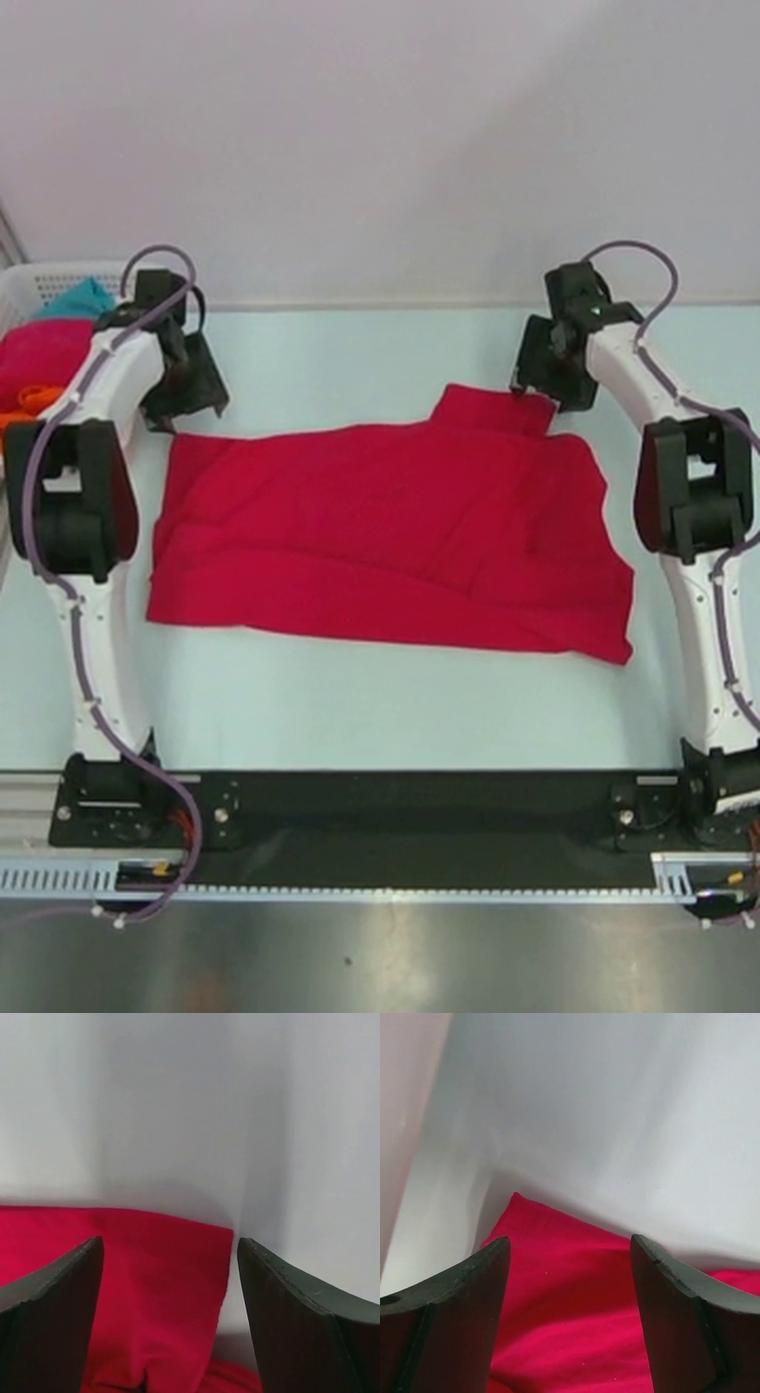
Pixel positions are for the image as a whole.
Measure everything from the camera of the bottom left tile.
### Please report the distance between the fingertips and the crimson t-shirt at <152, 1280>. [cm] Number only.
2.4

